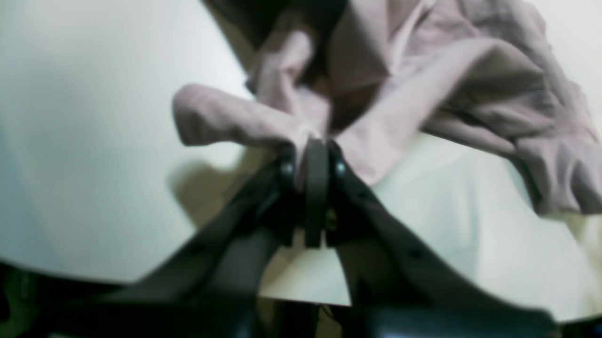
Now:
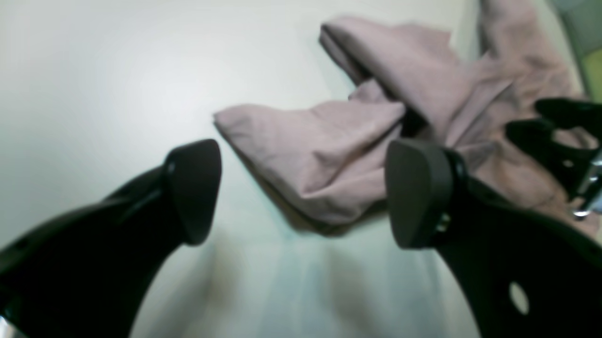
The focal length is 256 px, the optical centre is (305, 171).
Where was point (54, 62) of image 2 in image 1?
out of view
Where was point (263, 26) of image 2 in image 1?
out of view
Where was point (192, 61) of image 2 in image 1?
out of view
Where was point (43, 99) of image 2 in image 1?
out of view
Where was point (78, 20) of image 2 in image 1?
out of view
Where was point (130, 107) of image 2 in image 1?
out of view
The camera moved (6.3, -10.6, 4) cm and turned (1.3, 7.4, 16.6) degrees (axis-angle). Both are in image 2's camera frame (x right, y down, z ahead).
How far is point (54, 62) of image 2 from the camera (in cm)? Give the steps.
Same point in image 1: out of view, so can't triangulate
Estimated depth ≈ 17.6 cm
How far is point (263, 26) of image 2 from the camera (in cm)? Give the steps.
Same point in image 1: out of view, so can't triangulate
Estimated depth ≈ 24.1 cm
